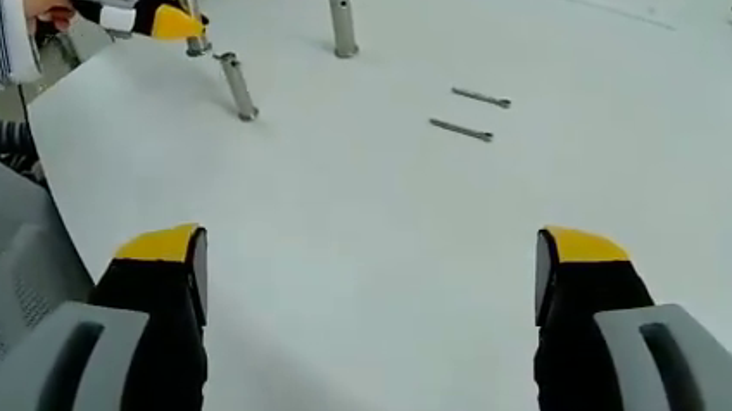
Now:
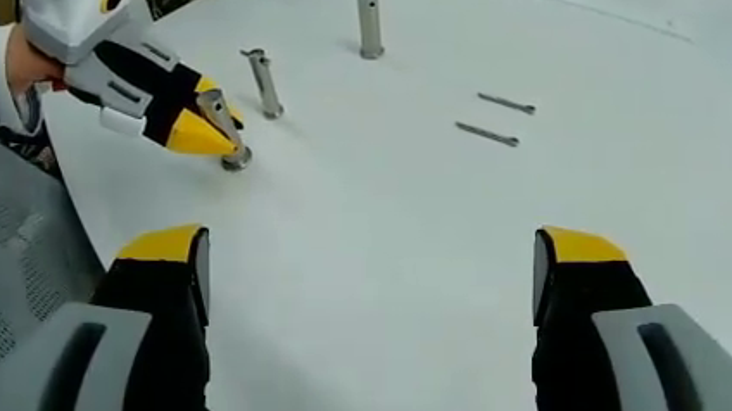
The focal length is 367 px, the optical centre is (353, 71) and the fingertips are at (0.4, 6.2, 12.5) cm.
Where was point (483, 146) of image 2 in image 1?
[457, 143]
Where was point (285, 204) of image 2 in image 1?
[263, 203]
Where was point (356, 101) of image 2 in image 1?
[329, 100]
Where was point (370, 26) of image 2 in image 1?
[342, 25]
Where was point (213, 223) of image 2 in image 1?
[206, 223]
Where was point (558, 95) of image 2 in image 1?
[536, 88]
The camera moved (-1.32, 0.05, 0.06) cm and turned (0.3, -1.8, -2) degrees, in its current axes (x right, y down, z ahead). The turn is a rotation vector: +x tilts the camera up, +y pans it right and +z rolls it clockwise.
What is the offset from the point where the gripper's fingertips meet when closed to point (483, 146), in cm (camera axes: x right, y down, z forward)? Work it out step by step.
Same point in image 1: (457, 143)
Lens distortion: too large to triangulate
Depth by eye ≈ 25.8 cm
Right of the camera ≈ 9.7 cm
Down from the camera ≈ 5.6 cm
Offset = (right, down, depth) - fingertips = (9.7, 5.6, 25.8) - (0.4, 6.2, 12.5) = (9.3, -0.6, 13.3) cm
Would closing now pinch that exact spot? no
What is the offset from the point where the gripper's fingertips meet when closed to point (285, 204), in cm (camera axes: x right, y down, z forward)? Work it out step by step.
Same point in image 1: (263, 203)
Lens distortion: too large to triangulate
Depth by eye ≈ 23.5 cm
Right of the camera ≈ -4.6 cm
Down from the camera ≈ 9.1 cm
Offset = (right, down, depth) - fingertips = (-4.6, 9.1, 23.5) - (0.4, 6.2, 12.5) = (-5.0, 2.9, 11.0) cm
Would closing now pinch that exact spot? no
